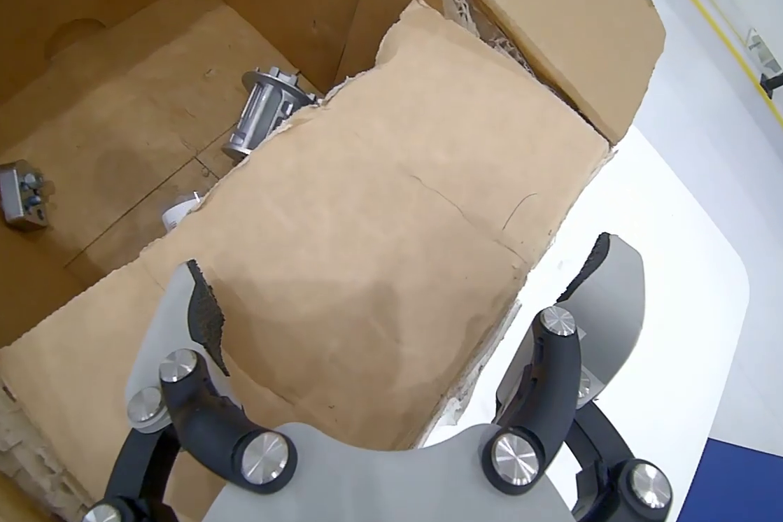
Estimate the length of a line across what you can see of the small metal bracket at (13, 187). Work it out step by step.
True size ≈ 3.9 cm
Endpoints: (11, 163), (17, 228)
Size in pixels = √((17 − 11)² + (228 − 163)²) = 65 px
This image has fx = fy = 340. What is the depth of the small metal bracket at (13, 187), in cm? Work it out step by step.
Distance = focal length × true size ÷ size in pixels = 340 × 3.9 ÷ 65 = 20.4 cm
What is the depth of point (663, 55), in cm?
164.3
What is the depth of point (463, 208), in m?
0.137
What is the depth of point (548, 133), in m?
0.152
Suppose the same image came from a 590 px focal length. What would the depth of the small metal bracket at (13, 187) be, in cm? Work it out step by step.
Distance = focal length × true size ÷ size in pixels = 590 × 3.9 ÷ 65 = 35.4 cm
